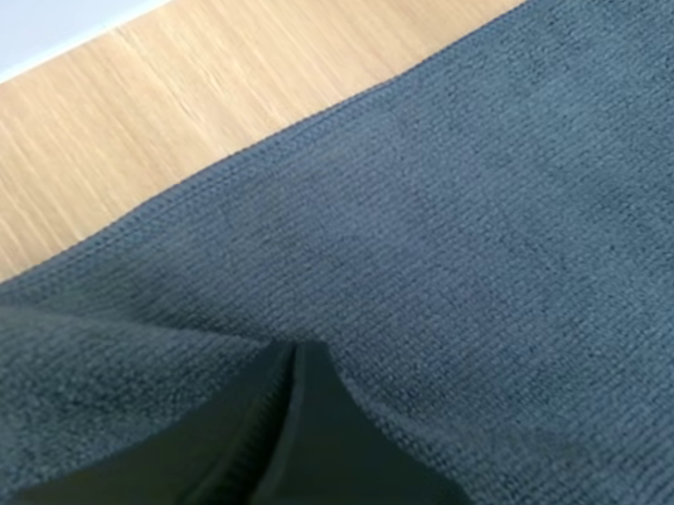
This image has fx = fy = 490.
Compare the depth of the surface at [524, 362] and the surface at [478, 38]; which is closer to the camera?
Options: the surface at [524, 362] | the surface at [478, 38]
the surface at [524, 362]
What is the direct line distance between the surface at [44, 253] and the surface at [570, 238]?
Options: 51.8 cm | 14.8 cm | 96.9 cm | 27.7 cm
14.8 cm
Would you say the surface at [83, 223] sits under 7 cm away from the camera?
Options: No | Yes
No
I want to know how far the surface at [200, 115] is from the camera.
Options: 5.9 cm | 9.0 cm | 13.7 cm | 3.9 cm
13.7 cm
